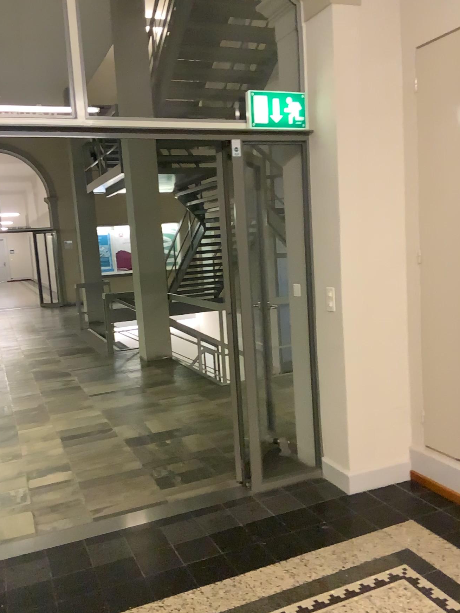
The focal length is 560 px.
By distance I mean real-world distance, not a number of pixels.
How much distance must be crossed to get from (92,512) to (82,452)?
102 centimetres

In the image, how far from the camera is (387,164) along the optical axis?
10.7ft

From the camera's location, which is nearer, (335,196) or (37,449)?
(335,196)

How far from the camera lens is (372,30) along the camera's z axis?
10.3 ft

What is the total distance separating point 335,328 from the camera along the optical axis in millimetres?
3290

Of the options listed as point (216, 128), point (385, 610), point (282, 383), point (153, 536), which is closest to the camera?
point (385, 610)

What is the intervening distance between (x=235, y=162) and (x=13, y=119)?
1.19 m

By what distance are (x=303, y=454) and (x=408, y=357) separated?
3.12 feet

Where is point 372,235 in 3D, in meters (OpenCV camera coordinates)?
(0.83, -0.41, 3.28)

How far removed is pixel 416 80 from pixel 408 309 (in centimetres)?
131

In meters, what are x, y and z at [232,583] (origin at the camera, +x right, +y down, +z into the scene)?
(0.01, 1.24, 2.51)

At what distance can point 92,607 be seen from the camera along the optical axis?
2.39 m

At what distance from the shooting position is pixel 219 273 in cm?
345

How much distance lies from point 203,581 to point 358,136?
8.04 ft

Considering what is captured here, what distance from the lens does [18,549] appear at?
2.88 meters

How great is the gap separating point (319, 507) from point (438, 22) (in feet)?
8.81

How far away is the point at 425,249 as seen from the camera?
128 inches

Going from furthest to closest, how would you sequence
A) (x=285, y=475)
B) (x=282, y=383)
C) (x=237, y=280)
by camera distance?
(x=282, y=383), (x=285, y=475), (x=237, y=280)

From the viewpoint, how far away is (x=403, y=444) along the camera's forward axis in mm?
3487

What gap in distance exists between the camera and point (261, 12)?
3505 mm

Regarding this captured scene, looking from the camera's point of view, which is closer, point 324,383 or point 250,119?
point 250,119

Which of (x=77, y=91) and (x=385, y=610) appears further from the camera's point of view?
(x=77, y=91)

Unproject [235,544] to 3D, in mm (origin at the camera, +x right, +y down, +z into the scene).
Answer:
(26, 1205, 2838)
